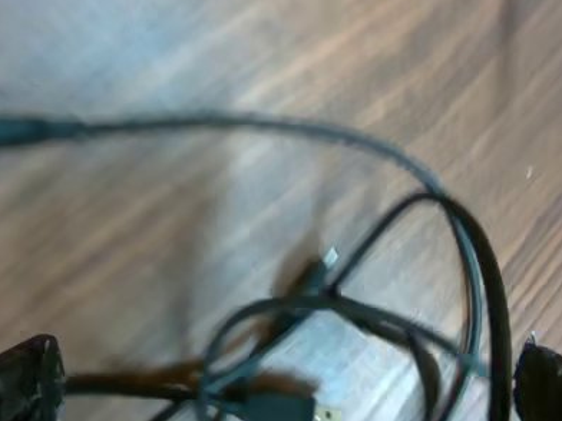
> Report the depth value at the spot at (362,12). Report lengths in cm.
18.0 centimetres
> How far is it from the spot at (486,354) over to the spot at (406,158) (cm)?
10.5 centimetres
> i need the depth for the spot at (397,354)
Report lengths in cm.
20.6 centimetres
